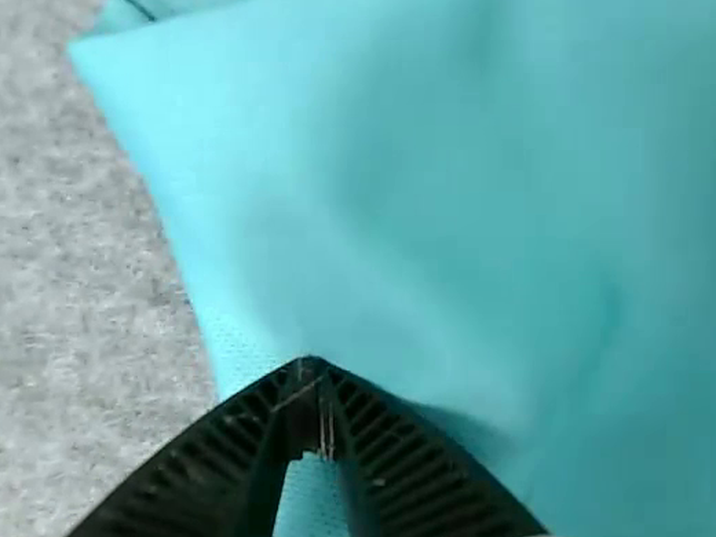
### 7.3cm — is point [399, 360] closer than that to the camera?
nope

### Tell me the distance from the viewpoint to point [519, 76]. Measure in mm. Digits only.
120

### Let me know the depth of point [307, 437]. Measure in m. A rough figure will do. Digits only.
0.12

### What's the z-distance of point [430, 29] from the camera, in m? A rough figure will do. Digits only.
0.12

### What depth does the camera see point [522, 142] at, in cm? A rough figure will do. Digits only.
12

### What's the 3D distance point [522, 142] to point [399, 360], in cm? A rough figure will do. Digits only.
5

